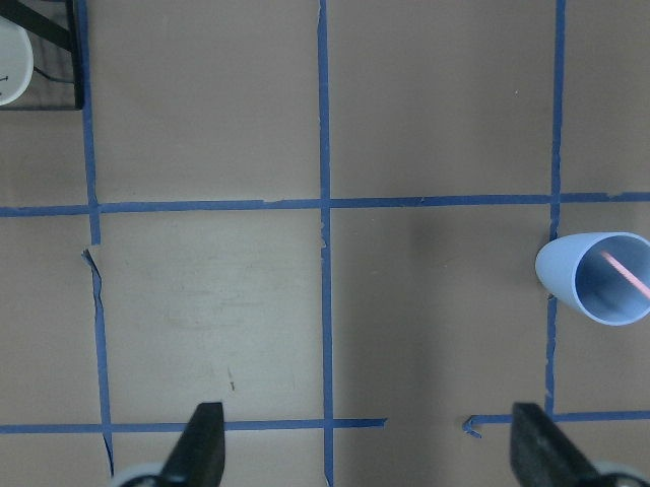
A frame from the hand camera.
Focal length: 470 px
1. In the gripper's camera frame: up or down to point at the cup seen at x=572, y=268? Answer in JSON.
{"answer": "up"}
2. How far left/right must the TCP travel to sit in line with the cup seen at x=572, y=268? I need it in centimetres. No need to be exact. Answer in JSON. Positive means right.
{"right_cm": 20}
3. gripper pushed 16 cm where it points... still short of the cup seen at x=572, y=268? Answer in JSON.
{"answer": true}
